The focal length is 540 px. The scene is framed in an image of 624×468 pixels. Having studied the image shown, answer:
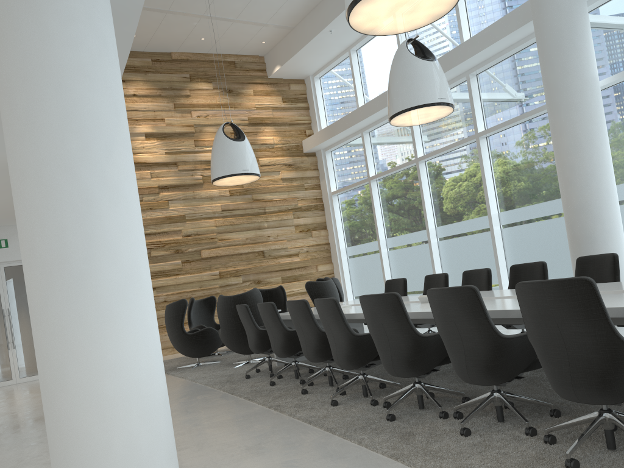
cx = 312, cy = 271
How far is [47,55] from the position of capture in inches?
110

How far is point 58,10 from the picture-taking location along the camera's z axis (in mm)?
2822

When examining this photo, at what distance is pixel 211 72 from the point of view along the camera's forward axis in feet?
41.2

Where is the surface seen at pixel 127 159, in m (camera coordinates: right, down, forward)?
(-1.04, -0.63, 3.05)

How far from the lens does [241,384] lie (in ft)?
21.6

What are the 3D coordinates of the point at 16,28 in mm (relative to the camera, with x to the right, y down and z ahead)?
(-1526, -1251, 2788)

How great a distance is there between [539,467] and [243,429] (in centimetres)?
246

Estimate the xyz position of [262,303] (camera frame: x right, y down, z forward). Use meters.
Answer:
(-0.56, 0.37, 6.17)

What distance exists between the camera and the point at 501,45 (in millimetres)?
8354

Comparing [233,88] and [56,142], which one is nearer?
[56,142]

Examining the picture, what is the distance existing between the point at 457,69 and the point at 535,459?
25.3 ft

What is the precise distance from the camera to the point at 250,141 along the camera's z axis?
504 inches

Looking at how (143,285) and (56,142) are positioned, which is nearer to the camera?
(56,142)

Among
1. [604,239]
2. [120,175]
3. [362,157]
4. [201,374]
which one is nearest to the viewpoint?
[120,175]

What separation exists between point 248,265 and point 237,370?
199 inches

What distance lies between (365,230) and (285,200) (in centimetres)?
208

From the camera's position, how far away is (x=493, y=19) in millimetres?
8863

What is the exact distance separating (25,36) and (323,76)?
11.2 m

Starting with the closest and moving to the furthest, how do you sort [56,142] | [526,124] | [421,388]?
1. [56,142]
2. [421,388]
3. [526,124]

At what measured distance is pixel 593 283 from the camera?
8.36 feet

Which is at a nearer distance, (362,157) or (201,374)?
(201,374)

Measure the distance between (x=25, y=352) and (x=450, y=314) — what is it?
32.2 feet

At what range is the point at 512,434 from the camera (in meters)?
3.36
